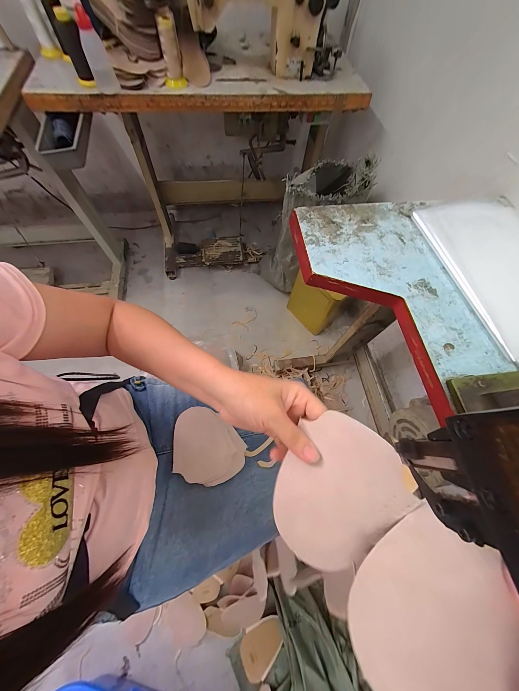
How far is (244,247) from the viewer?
1.385m

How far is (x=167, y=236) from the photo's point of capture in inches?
51.60

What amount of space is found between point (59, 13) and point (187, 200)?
759 millimetres

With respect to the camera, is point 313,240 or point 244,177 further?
point 244,177

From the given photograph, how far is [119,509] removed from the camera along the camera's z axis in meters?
0.293

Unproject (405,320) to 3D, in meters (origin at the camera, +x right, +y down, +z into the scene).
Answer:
(0.260, -0.045, 0.409)

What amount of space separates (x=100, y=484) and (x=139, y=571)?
0.174m

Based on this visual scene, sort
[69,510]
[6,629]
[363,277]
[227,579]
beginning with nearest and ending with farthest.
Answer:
1. [6,629]
2. [69,510]
3. [363,277]
4. [227,579]

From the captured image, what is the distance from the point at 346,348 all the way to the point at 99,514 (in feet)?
3.249

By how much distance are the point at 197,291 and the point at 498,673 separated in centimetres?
132.7

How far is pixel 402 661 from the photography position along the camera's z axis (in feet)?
0.450

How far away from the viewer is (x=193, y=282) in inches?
50.36

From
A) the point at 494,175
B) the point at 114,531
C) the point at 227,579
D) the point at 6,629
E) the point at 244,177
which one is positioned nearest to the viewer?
the point at 6,629

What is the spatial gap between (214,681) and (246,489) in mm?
815

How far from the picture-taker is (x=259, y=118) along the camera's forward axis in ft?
2.406

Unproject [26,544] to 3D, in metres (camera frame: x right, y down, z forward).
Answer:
(-0.173, 0.147, 0.170)

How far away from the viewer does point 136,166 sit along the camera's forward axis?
3.506ft

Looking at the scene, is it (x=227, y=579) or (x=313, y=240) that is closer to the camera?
(x=313, y=240)

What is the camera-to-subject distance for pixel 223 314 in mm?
1225

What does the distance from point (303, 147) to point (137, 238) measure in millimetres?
1070

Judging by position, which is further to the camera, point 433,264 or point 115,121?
point 115,121

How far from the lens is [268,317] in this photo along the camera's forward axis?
3.922ft

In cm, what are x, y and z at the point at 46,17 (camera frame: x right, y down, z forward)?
(-55.1, -85.1, 59.3)
